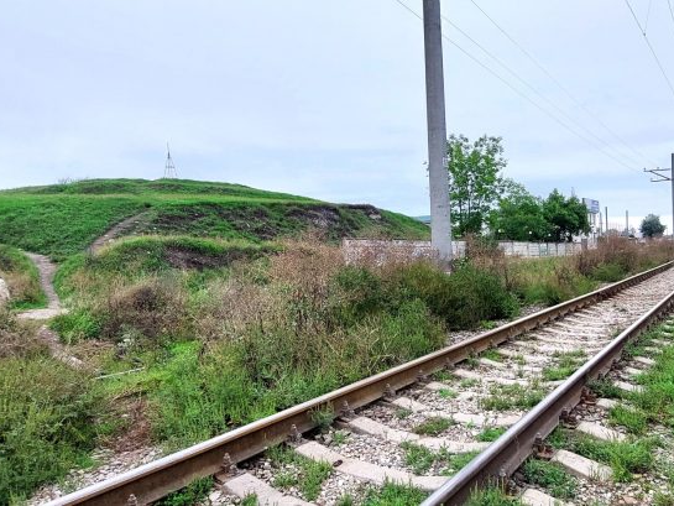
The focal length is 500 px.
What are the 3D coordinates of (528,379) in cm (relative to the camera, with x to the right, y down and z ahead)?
(227, 151, 617)

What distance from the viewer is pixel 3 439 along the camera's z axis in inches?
160

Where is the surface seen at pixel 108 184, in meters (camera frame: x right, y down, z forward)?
(-23.88, -7.10, 50.63)

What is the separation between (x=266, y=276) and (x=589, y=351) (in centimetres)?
498

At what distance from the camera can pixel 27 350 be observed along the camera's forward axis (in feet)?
23.2

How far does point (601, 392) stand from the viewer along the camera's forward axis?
5.56 metres

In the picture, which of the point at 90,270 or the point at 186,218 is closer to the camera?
the point at 90,270

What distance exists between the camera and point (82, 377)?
538cm

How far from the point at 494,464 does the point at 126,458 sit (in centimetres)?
296

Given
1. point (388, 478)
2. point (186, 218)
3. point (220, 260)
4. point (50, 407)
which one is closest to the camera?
point (388, 478)

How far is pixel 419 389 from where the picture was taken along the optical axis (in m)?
5.90

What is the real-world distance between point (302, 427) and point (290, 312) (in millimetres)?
2797

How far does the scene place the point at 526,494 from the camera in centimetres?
344

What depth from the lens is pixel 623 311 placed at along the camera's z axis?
11979 mm

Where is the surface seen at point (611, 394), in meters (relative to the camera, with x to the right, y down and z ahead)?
(2.90, 1.50, 5.57)

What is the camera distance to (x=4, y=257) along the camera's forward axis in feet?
67.3

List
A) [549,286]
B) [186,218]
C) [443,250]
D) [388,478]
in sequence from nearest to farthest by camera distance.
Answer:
[388,478] → [443,250] → [549,286] → [186,218]

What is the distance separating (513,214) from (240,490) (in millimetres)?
52522

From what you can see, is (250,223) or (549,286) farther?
(250,223)

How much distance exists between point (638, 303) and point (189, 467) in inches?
515

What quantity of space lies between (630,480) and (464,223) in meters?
21.9

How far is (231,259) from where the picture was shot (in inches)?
960

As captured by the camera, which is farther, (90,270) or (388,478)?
(90,270)
